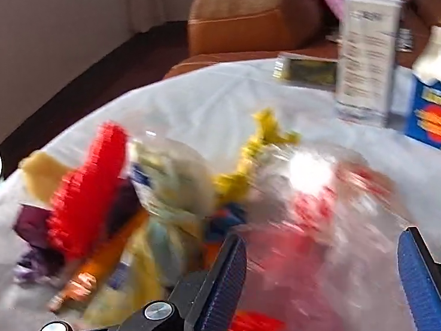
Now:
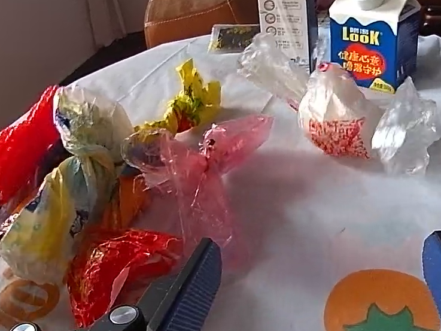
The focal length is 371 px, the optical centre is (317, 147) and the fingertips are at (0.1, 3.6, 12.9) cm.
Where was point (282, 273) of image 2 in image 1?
out of view
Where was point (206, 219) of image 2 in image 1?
[302, 300]
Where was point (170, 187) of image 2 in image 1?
[263, 262]
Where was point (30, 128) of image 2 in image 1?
[97, 173]
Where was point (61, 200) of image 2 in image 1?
[150, 279]
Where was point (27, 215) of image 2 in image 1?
[112, 294]
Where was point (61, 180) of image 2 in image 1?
[149, 254]
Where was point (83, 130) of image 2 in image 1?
[168, 193]
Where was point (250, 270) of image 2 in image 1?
out of view
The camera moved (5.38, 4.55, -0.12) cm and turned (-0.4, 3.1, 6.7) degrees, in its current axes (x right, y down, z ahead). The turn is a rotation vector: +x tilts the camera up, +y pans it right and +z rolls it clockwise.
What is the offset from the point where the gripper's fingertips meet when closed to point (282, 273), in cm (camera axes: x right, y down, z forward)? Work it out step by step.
Same point in image 1: out of view, so can't triangulate
Depth by eye ≈ 18.0 cm
Right of the camera ≈ -1.8 cm
Down from the camera ≈ 6.4 cm
Offset = (right, down, depth) - fingertips = (-1.8, 6.4, 18.0) - (0.1, 3.6, 12.9) = (-1.9, 2.8, 5.1) cm
Between the fingers? no
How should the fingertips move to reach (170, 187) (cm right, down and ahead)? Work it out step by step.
Same point in image 1: (263, 262)
Lens distortion: too large to triangulate
Depth by eye ≈ 19.3 cm
Right of the camera ≈ -8.1 cm
Down from the camera ≈ 2.2 cm
Offset = (right, down, depth) - fingertips = (-8.1, 2.2, 19.3) - (0.1, 3.6, 12.9) = (-8.2, -1.4, 6.4) cm
Between the fingers? no
